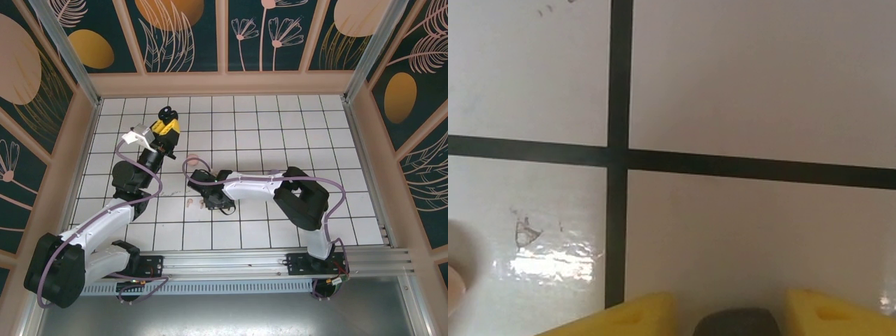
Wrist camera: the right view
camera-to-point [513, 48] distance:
8.7cm
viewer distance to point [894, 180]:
8.4cm
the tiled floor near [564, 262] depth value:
9.7cm
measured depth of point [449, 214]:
9.7cm
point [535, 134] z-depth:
9.1cm
